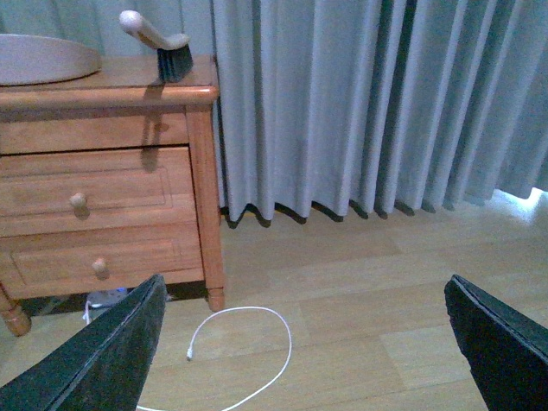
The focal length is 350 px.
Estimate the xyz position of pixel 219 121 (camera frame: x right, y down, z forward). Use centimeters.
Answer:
(-14.0, -21.9, 89.7)

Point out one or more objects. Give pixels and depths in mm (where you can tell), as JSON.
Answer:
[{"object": "loose white cable", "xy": [290, 344]}, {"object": "nightstand", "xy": [102, 172], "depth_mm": 573}, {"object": "brush", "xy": [159, 39]}]

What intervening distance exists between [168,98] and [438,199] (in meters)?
0.874

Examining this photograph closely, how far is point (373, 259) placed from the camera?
3.315 ft

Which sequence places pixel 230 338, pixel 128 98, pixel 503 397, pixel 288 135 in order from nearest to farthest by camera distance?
pixel 503 397 < pixel 128 98 < pixel 230 338 < pixel 288 135

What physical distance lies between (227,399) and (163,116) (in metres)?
0.512

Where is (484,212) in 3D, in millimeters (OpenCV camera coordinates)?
(753, 26, 1219)

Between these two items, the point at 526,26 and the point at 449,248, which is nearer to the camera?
the point at 526,26

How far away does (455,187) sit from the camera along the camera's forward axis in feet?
3.497

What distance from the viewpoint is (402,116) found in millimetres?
915

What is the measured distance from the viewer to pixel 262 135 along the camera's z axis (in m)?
0.893

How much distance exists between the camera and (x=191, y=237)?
0.659 meters

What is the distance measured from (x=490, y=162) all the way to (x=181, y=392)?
1.015m

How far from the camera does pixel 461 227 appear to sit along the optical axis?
45.16 inches

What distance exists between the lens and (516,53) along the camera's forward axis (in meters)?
0.885

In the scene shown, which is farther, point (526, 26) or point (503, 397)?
point (526, 26)

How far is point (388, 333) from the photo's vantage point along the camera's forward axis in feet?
2.538

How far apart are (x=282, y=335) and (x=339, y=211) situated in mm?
418
